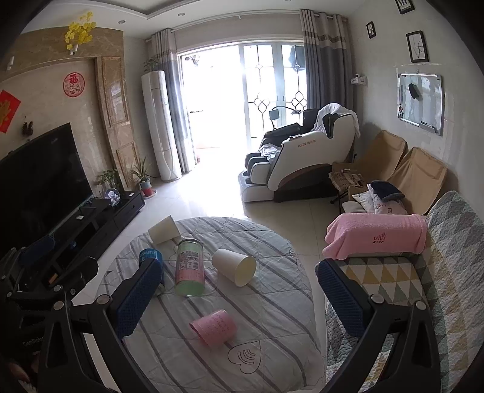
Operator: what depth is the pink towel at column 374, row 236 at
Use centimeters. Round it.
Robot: Approximately 72 centimeters.
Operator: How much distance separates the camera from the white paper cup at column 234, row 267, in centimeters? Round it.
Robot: Depth: 38 centimeters.
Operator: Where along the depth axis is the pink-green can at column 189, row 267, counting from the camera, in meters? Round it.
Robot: Roughly 0.38 meters from the viewpoint.
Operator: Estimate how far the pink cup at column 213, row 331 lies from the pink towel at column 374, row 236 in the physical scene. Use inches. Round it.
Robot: Around 33 inches, point to point.
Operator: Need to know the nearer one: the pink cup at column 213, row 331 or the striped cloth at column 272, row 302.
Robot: The pink cup sits closer.
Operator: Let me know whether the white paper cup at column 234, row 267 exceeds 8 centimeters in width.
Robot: No.
